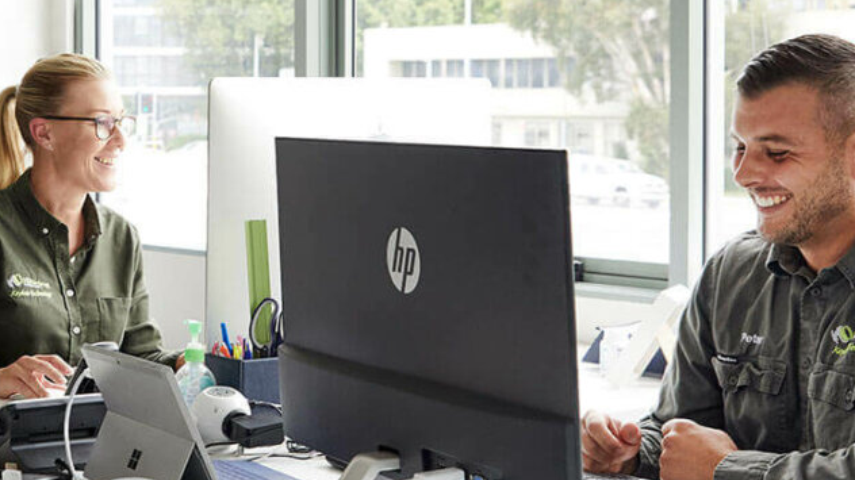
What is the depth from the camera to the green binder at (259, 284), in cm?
221.7
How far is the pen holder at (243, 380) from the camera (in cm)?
220.5
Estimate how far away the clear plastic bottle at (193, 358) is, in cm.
219.8
